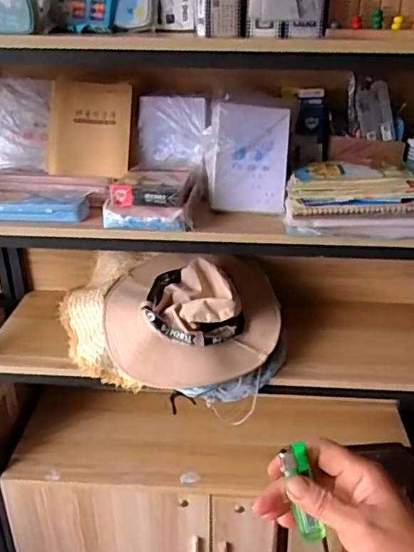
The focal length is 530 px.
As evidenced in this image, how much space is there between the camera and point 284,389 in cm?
102.7

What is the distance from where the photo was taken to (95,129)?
39.38 inches

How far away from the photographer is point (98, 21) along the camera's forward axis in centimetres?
83.3

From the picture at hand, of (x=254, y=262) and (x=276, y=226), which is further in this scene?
(x=254, y=262)

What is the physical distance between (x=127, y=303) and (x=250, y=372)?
0.890ft

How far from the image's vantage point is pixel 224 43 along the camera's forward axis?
0.778 m

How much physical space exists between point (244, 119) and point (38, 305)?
0.658 m

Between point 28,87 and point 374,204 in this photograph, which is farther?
point 28,87

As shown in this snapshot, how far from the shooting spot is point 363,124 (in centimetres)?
100.3

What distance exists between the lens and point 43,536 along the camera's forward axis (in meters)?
1.273

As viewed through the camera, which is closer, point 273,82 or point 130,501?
point 273,82

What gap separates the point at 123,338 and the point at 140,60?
540mm

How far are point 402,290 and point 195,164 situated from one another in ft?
1.922

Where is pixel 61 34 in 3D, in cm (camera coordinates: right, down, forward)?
(-22.2, -36.9, 79.3)

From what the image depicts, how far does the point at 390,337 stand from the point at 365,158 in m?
0.388

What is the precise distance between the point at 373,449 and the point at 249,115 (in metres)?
0.664

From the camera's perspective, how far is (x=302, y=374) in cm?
104.5

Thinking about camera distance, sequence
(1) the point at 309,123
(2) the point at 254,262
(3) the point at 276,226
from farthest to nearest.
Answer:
(2) the point at 254,262, (1) the point at 309,123, (3) the point at 276,226

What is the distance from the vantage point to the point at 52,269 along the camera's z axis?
1277 millimetres

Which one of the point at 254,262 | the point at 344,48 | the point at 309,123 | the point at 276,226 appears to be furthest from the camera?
the point at 254,262

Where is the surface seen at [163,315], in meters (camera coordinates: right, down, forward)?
(-0.083, 0.076, 1.008)

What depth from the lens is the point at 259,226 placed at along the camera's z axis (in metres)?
0.908

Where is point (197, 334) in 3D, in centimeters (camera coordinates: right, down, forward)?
(-1.9, 10.9, 99.4)
